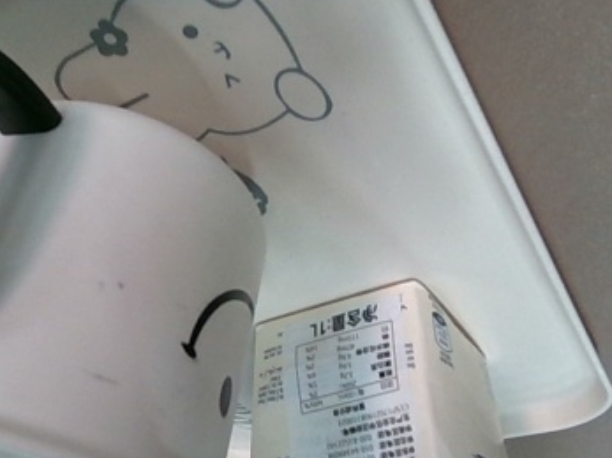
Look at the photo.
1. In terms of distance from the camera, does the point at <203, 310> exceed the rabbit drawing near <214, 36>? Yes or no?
no
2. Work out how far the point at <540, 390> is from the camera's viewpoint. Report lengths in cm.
31.8 cm
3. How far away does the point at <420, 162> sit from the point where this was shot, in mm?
201 mm
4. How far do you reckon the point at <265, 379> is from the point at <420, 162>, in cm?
10.7 cm
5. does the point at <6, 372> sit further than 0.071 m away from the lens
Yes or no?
yes
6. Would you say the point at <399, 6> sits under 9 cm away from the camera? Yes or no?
no
